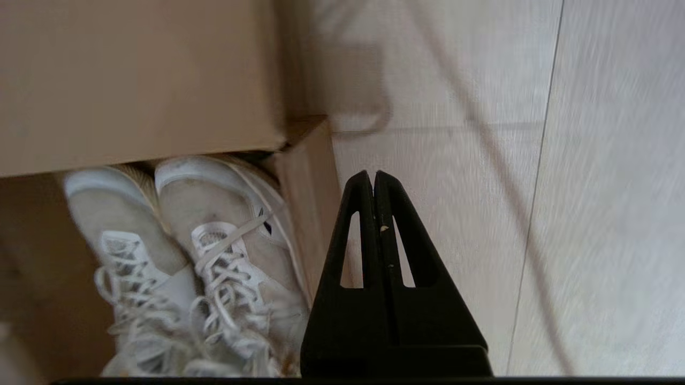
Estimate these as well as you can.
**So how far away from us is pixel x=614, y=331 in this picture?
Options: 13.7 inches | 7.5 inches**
13.7 inches

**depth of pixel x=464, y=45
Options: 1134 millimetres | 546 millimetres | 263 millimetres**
263 millimetres

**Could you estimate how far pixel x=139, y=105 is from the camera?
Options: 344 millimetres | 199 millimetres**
199 millimetres

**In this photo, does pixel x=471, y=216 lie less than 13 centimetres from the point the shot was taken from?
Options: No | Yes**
No

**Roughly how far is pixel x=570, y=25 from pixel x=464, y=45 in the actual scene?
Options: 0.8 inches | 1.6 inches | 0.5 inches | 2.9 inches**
2.9 inches

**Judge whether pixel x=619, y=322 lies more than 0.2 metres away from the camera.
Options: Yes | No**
Yes

